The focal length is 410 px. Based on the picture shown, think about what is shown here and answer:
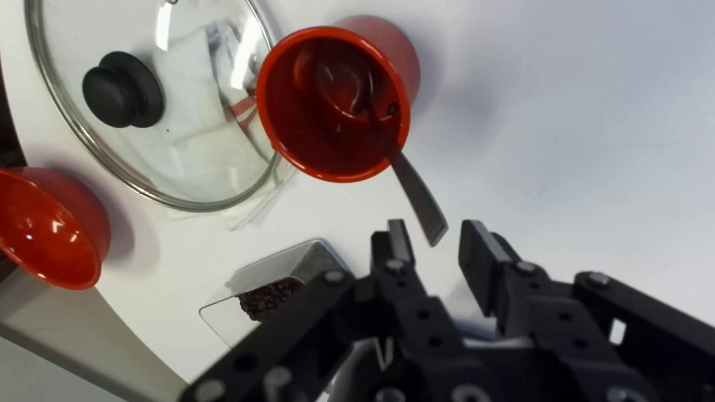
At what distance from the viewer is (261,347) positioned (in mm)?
92

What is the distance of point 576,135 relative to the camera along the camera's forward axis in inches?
10.88

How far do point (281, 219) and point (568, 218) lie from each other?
0.251 meters

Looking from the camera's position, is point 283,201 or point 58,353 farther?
point 58,353

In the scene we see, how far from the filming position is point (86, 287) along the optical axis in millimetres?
475

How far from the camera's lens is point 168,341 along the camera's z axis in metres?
0.607

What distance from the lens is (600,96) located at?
259mm

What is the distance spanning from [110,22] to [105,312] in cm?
144.3

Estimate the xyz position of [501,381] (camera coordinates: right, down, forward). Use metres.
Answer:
(0.030, 0.037, 0.085)

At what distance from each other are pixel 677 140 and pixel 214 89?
0.322 metres

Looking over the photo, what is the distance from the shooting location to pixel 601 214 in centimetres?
30.2

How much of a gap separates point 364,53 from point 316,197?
0.473ft

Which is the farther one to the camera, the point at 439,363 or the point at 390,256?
the point at 390,256

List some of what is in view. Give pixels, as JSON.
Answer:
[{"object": "spoon", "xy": [418, 193]}]

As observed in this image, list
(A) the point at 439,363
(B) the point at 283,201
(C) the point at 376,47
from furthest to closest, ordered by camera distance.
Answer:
(B) the point at 283,201
(C) the point at 376,47
(A) the point at 439,363

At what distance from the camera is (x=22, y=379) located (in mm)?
1253

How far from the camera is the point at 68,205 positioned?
423 millimetres

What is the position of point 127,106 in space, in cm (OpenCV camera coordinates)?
(-17.4, -7.2, 31.0)
